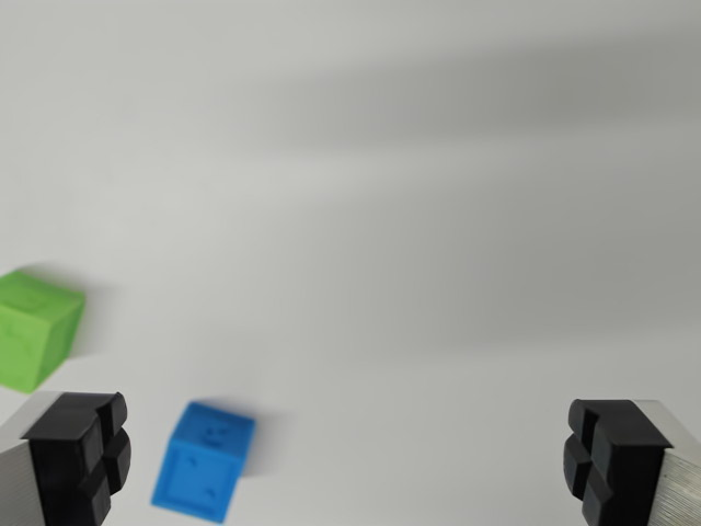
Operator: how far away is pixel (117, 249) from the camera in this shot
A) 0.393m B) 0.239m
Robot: A)
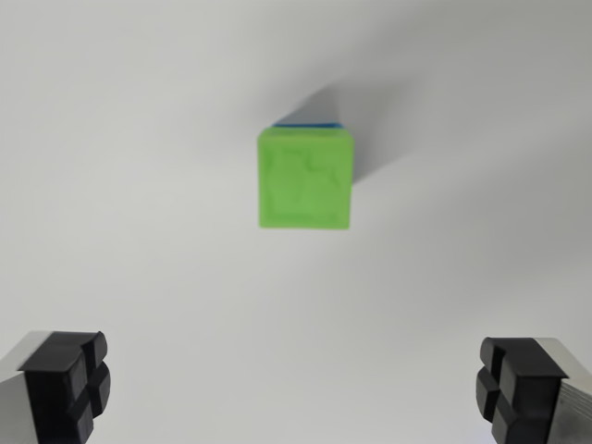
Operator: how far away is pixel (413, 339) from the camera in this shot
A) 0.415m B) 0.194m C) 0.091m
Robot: A)
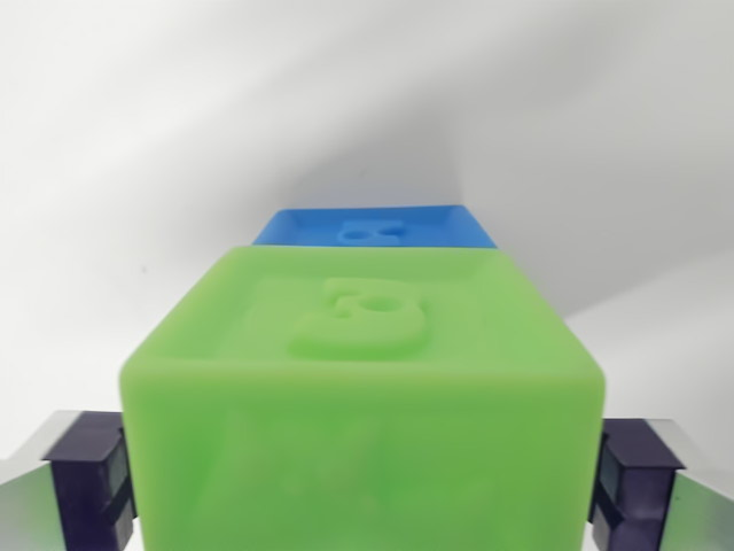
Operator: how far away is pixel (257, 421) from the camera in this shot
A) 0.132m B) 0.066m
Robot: B)
